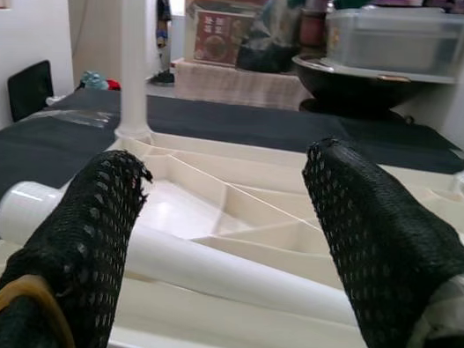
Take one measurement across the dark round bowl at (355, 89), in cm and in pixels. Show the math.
True size ≈ 26.0 cm
Opposite edges: (297, 75), (405, 101)
Size in pixels = √((405 − 297)² + (101 − 75)²) = 111 px
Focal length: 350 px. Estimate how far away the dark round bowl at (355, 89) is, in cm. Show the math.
Depth = focal length × true size ÷ size in pixels = 350 × 26.0 ÷ 111 = 82.0 cm
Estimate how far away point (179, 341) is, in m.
0.22
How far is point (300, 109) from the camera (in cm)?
91.6
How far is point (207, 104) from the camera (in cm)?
81.9
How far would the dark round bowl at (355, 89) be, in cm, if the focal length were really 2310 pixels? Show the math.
Depth = focal length × true size ÷ size in pixels = 2310 × 26.0 ÷ 111 = 541.1 cm
